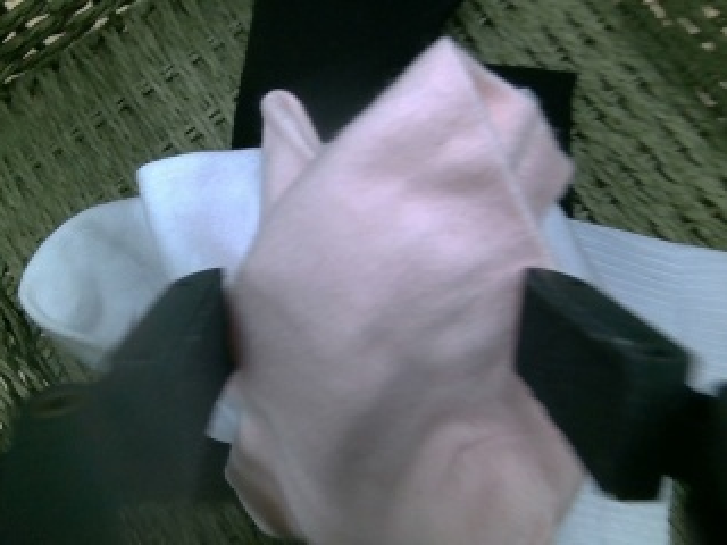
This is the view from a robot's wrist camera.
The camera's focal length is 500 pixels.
Seen from the camera, pixel (235,69) lies further off than the white sock near (92,266) by about 4 centimeters.
The depth of the black cloth near (337,46) is 17 centimeters.
Pixel (548,289) sits 9 centimeters from the camera.
Between pixel (39,325) and pixel (3,89), the more distant from the lens is pixel (3,89).
